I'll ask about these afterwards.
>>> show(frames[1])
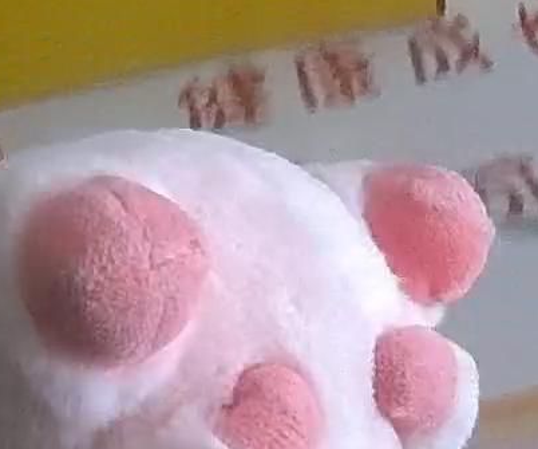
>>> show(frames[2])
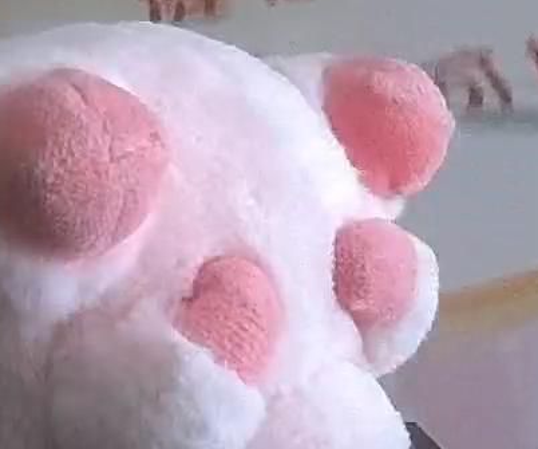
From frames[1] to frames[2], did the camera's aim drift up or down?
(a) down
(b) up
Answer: a
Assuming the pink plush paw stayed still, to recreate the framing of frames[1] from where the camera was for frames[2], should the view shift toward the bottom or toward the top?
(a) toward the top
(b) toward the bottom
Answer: a
